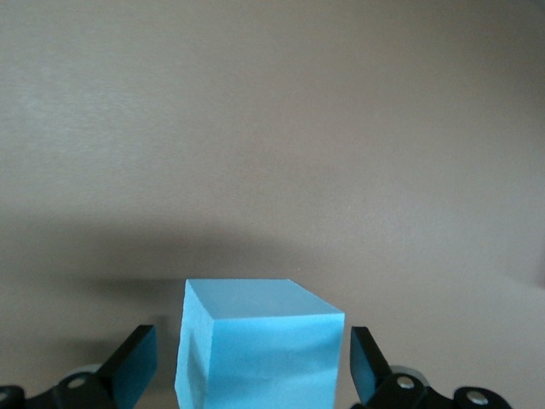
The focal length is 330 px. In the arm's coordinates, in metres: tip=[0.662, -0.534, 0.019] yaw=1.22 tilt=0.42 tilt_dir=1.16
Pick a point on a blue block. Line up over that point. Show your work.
Blue block: pixel (260, 346)
Spot straight below the gripper: (254, 333)
Error right in the picture ≈ -0.010 m
Error up in the picture ≈ 0.012 m, ignoring height (the point only appears below the landing spot because of the viewpoint)
Picture right, in the arm's axes = (cos(yaw), sin(yaw)) = (cos(1.22), sin(1.22)) = (0.344, 0.939)
Picture up, in the arm's axes = (-sin(yaw), cos(yaw)) = (-0.939, 0.344)
Move = error right × picture right + error up × picture up = -0.010 × (0.344, 0.939) + 0.012 × (-0.939, 0.344) = (-0.015, -0.005) m
Goal = tip + move = (0.662, -0.534) + (-0.015, -0.005) = (0.647, -0.539) m
Length of the move = √((-0.015)² + (-0.005)²) = 0.016 m
Lined up to begin with (within 0.02 m)? 0.016 < 0.02, so yes
